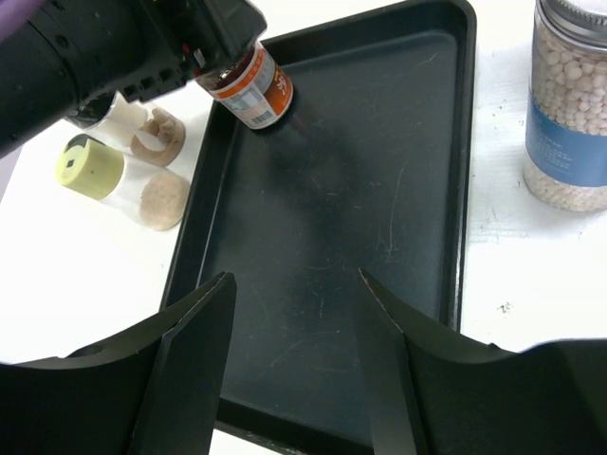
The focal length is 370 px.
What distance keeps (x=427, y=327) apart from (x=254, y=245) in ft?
0.811

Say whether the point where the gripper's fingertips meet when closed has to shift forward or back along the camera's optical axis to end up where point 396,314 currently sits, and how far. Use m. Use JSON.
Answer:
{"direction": "back", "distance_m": 0.053}

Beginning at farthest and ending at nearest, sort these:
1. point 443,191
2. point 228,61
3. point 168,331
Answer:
point 443,191, point 228,61, point 168,331

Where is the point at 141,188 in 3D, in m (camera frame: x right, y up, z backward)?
(-0.147, 0.038, -0.334)

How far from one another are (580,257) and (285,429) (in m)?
0.215

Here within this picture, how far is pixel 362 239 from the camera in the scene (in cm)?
27.7

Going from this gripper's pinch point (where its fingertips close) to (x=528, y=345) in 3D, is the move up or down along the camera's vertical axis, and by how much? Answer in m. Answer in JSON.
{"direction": "down", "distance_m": 0.046}

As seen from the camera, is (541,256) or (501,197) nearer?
(541,256)

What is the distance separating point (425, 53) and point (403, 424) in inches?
11.77

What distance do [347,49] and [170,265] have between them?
9.93 inches

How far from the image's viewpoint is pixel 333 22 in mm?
327

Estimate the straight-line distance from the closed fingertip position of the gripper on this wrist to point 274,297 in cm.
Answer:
15.3

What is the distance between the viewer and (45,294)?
0.456 m

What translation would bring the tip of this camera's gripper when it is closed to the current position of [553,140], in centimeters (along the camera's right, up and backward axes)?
(11.6, 6.0, -1.6)

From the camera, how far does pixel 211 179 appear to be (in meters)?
0.358

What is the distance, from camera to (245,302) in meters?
0.309

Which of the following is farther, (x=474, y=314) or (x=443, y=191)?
(x=443, y=191)

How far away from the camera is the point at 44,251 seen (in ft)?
1.599

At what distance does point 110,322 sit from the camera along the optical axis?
38.3cm

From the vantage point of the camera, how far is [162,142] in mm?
395

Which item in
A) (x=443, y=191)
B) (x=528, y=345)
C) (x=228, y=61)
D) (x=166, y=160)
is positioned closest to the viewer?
(x=528, y=345)

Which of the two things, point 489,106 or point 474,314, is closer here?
point 474,314

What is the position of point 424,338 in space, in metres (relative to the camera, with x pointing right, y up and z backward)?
(0.025, -0.023, -0.079)

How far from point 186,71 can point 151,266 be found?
21.5 cm

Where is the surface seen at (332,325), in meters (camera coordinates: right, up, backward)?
(0.020, -0.068, -0.268)

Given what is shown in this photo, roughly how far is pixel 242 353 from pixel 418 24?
0.989 ft

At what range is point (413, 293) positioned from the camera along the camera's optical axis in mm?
248
